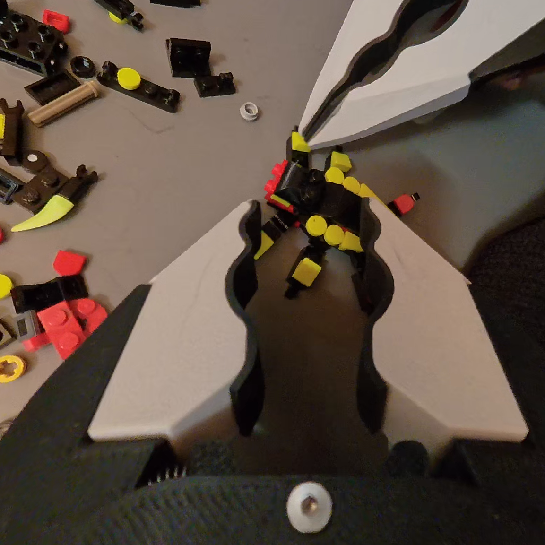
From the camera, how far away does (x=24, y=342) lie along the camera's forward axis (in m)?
0.122

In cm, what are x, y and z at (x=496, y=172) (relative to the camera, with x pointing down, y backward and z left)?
(-6.0, -21.0, -13.5)

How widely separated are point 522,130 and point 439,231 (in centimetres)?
11.5

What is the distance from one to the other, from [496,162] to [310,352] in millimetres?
167

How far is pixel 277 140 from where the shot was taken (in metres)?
0.170

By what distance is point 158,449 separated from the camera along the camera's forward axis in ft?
0.215

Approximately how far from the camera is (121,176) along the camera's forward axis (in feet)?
0.478

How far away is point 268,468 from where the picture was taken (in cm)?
13.9

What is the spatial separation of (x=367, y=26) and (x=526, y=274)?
131 millimetres

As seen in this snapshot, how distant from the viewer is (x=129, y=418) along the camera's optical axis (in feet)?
0.229

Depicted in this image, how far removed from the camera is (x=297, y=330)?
153 mm

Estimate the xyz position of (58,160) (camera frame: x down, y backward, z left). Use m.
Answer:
(-0.040, -0.140, 0.073)

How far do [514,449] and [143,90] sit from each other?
163mm

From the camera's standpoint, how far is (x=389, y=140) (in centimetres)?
19.0

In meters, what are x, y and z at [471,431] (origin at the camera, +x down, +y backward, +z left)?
(0.026, -0.062, -0.034)

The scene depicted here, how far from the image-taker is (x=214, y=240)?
112mm
